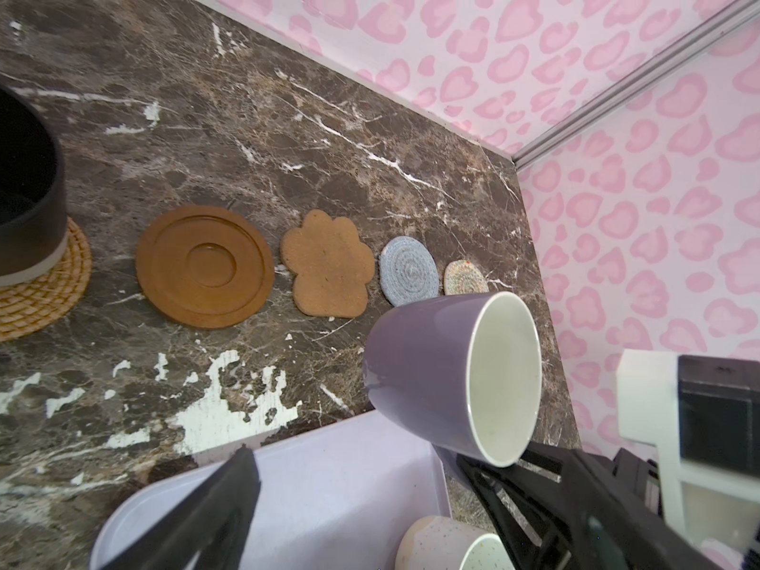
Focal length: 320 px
1. What's the sideways correction so the jaws line up with the paw-shaped coaster at (325, 254)? Use mm.
left 91 mm
2. Is the rattan coaster at (31, 315) rightward of where the gripper currently is? Return a boolean.
false
3. I want to touch the black mug at (31, 171). How should I move, in my own frame? Use mm.
left 236 mm; up 57 mm; forward 153 mm
4. How far past the fingertips, in the pointing direction, is the paw-shaped coaster at (325, 254)? Use mm.
287 mm
5. Should you shift left or right to be lined up with the brown round coaster at (205, 258)?
left
6. gripper axis vs the grey-blue coaster at (407, 270): inside 50 mm? Return a boolean.
false
